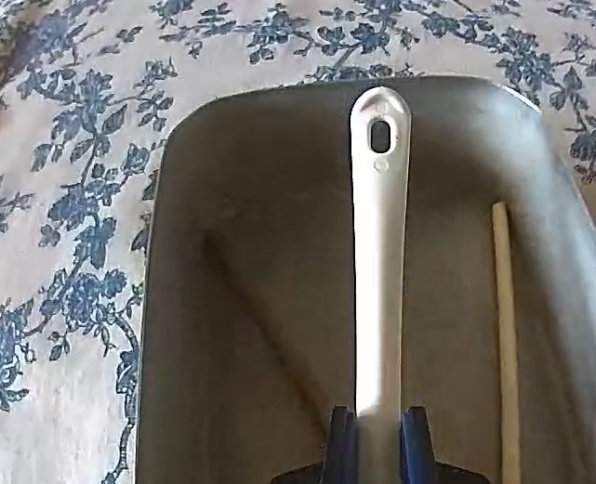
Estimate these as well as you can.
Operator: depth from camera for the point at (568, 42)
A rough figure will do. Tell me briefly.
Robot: Close to 284 mm.
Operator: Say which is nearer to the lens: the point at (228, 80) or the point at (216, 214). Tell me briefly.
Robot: Closer: the point at (216, 214)
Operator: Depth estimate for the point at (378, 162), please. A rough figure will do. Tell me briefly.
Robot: Estimated at 111 mm.
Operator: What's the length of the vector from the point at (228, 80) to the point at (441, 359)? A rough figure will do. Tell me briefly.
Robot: 179 mm or so.
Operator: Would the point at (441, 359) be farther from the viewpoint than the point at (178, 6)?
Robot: No
